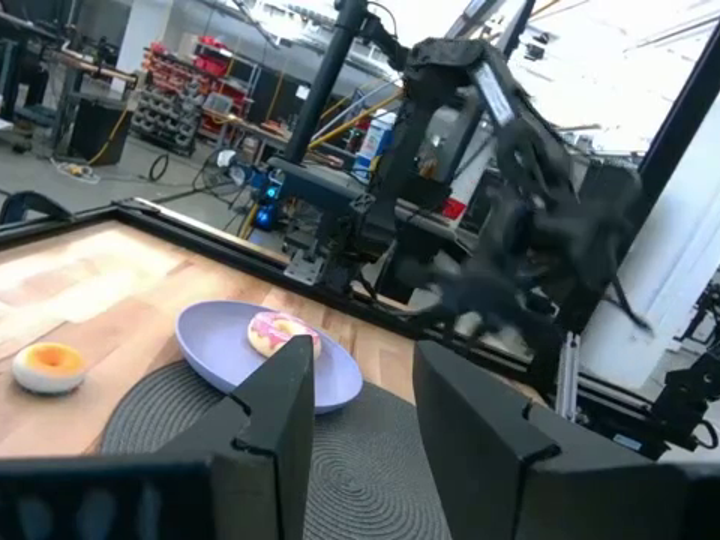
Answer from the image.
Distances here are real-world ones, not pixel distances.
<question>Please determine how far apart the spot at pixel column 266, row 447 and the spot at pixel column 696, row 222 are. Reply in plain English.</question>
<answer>The distance of the spot at pixel column 266, row 447 from the spot at pixel column 696, row 222 is about 127.0 inches.</answer>
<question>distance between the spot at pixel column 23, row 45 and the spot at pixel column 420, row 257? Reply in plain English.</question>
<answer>The distance separating the spot at pixel column 23, row 45 and the spot at pixel column 420, row 257 is roughly 135.3 inches.</answer>
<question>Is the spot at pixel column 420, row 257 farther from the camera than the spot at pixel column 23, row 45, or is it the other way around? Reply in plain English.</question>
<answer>Between the spot at pixel column 23, row 45 and the spot at pixel column 420, row 257, the one that lies farther from the camera is the spot at pixel column 23, row 45.</answer>
